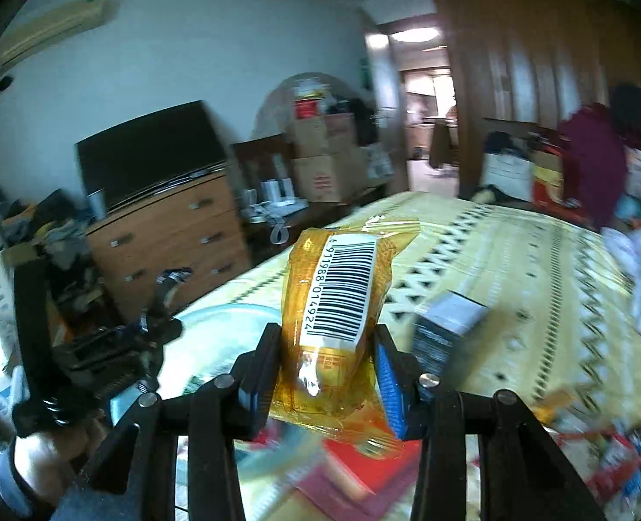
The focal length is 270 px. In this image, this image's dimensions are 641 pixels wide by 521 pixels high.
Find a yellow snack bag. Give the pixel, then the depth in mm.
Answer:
(342, 296), 108 mm

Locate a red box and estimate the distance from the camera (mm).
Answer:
[363, 465], 181 mm

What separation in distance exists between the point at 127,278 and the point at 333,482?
3.782 feet

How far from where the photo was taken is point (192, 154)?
1237 millimetres

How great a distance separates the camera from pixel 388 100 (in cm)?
205.0

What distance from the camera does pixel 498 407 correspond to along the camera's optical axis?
5.9cm

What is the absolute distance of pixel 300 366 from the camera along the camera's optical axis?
0.103 m

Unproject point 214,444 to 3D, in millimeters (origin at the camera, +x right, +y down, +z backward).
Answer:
(-27, 45, -50)

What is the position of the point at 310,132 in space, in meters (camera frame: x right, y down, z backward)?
(-0.070, -0.845, -1.619)

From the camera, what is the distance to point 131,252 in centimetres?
96.0

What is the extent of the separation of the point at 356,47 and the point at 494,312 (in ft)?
9.030

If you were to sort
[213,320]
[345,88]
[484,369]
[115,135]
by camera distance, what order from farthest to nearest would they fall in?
[345,88] > [115,135] > [213,320] > [484,369]

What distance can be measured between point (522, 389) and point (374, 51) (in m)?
2.649

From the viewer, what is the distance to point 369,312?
106 mm

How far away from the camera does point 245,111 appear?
154.1 centimetres

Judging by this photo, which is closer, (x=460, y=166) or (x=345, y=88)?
(x=460, y=166)

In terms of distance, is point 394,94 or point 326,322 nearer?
point 326,322

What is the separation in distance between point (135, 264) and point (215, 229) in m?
0.438

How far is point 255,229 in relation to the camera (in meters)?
1.441
